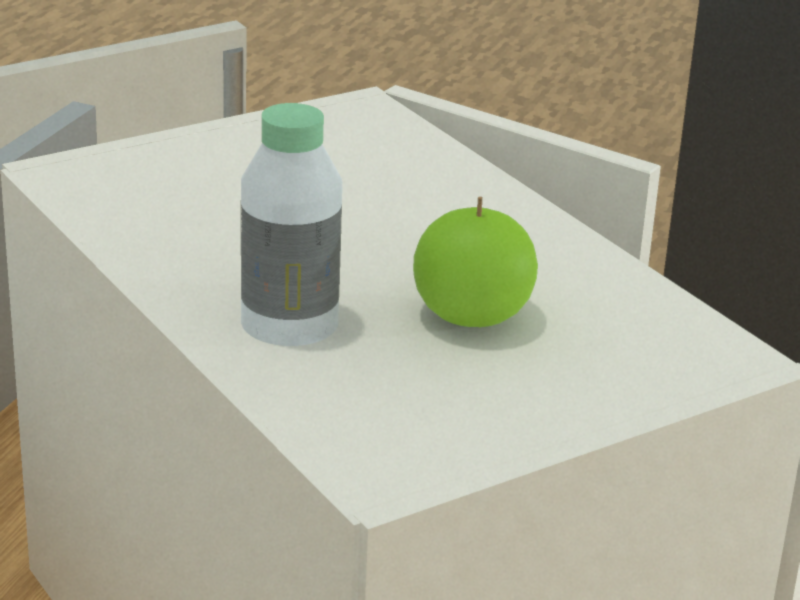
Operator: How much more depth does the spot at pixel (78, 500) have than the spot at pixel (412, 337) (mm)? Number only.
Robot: 171
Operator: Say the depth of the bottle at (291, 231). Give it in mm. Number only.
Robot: 868
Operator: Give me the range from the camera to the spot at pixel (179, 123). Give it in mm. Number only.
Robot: 2292
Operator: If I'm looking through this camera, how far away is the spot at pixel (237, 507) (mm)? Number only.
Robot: 876
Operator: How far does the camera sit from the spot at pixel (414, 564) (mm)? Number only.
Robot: 795
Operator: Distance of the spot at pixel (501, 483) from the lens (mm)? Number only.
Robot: 803
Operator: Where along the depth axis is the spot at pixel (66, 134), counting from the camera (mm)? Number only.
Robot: 1368
